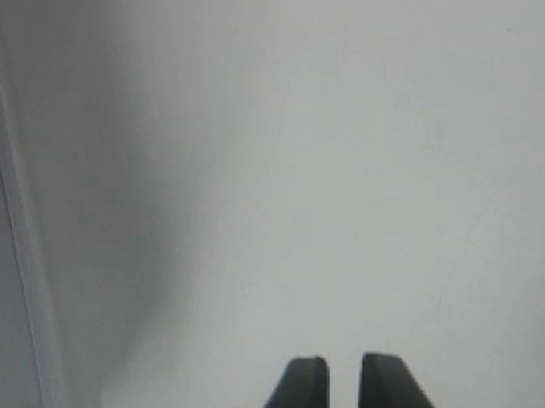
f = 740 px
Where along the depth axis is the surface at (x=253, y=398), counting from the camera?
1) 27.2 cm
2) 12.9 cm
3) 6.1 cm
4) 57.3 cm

1

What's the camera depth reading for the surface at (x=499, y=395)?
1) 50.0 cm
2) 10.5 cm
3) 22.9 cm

3

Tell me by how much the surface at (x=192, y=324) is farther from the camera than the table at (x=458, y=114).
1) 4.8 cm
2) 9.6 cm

1

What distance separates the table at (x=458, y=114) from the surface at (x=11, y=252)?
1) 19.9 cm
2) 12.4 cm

1

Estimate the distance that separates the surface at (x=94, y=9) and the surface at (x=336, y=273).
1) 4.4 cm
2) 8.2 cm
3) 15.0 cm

3

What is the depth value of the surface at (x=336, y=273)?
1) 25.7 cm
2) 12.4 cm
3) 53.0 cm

1

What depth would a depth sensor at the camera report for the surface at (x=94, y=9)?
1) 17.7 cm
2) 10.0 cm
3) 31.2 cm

3

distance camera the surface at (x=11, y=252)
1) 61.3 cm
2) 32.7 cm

2

